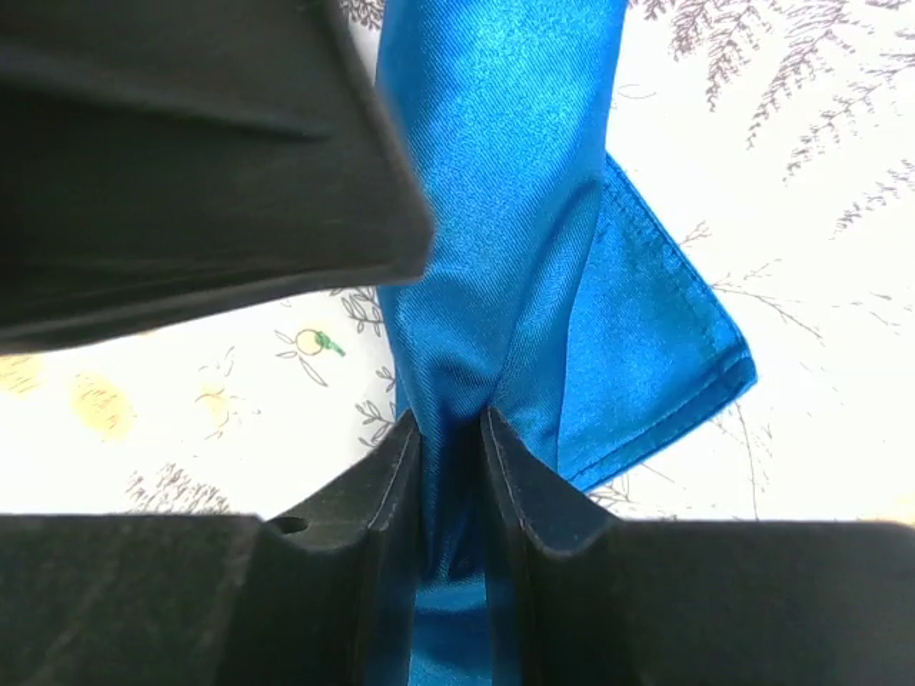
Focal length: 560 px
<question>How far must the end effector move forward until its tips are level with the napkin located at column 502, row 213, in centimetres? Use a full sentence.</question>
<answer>In the pointing direction, the distance still to close between the jaws and the napkin located at column 502, row 213 is 2.2 centimetres.</answer>
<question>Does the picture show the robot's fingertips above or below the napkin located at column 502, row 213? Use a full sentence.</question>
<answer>In the picture, the robot's fingertips are below the napkin located at column 502, row 213.</answer>
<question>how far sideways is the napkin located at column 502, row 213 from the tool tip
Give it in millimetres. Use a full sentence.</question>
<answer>The lateral shift required before the jaws line up with the napkin located at column 502, row 213 is 11 millimetres to the right.</answer>
